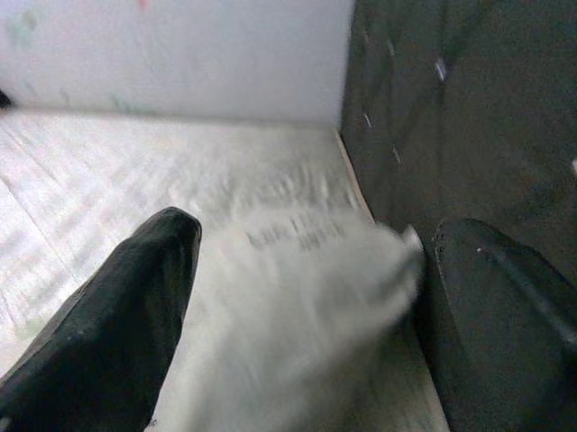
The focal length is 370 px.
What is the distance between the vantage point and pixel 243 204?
0.870 m

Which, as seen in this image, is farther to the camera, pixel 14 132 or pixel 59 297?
pixel 14 132

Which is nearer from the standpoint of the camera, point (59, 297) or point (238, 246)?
point (238, 246)

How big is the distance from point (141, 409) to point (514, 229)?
0.352 meters

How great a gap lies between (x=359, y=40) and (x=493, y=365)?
1125 mm

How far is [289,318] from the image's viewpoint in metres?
0.368

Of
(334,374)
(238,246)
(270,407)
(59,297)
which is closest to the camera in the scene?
(270,407)

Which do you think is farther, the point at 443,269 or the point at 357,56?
the point at 357,56

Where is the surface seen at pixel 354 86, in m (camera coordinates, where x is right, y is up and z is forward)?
(0.196, 0.373, 1.082)

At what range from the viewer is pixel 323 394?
13.43 inches

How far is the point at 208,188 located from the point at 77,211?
295 millimetres

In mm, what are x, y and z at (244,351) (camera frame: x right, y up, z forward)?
(-39, -124, 328)

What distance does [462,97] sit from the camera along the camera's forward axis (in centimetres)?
44.2

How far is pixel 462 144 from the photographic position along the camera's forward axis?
435mm

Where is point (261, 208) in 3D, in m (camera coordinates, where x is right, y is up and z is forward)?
(-0.064, 0.010, 0.858)

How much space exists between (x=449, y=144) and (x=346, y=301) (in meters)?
0.242

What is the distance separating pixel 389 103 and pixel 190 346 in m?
0.605

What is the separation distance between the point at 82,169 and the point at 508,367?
1.098 meters

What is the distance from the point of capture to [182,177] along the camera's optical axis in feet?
3.175

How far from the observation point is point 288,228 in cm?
49.6

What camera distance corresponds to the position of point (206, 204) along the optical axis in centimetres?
86.1

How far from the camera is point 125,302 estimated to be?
6.2cm

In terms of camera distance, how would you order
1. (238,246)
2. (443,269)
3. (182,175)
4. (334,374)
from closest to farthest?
(443,269)
(334,374)
(238,246)
(182,175)
